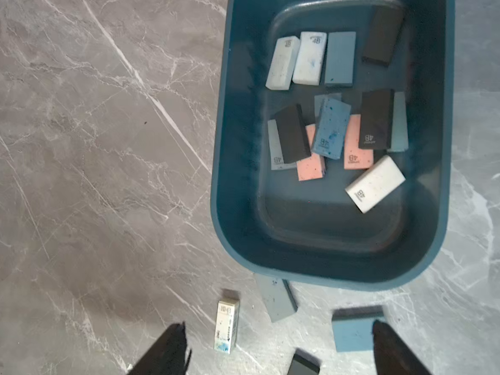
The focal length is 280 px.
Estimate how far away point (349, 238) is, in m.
0.25
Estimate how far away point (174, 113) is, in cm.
31.1
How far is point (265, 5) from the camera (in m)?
0.26
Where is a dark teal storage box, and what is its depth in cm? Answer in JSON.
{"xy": [229, 149], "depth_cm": 23.2}
